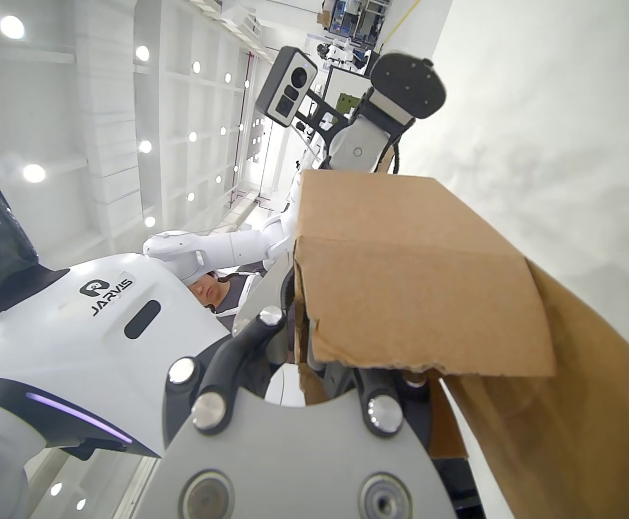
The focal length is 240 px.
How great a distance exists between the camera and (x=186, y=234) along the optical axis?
0.55 m

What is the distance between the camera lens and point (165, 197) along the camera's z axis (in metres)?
4.92

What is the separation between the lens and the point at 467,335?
6.5cm

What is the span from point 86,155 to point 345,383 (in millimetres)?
5631

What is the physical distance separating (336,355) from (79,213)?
5714 millimetres

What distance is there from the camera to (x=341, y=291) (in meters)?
0.07

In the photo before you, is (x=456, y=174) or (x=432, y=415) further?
(x=456, y=174)

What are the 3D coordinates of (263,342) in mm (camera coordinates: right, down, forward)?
(-16, 32, 79)

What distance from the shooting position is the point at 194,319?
40.4cm

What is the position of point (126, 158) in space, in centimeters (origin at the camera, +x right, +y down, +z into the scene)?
(-347.1, -168.8, 422.6)

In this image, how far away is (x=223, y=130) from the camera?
20.485 ft

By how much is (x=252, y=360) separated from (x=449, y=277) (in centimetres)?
7.0

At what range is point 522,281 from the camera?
2.94 inches

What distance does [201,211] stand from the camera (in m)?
6.34

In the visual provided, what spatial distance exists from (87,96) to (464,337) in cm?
550.9

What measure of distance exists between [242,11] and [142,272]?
19.782 ft

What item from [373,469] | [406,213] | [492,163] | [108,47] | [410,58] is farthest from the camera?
[108,47]

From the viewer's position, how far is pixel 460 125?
0.35m

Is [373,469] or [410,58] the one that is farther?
[410,58]

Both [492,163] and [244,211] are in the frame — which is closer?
[492,163]

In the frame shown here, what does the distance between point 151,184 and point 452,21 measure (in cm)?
555.9

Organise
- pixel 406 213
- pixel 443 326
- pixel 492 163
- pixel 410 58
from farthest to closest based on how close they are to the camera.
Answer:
pixel 492 163
pixel 410 58
pixel 406 213
pixel 443 326

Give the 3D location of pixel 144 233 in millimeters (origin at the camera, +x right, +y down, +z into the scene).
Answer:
(-3496, -311, 4792)
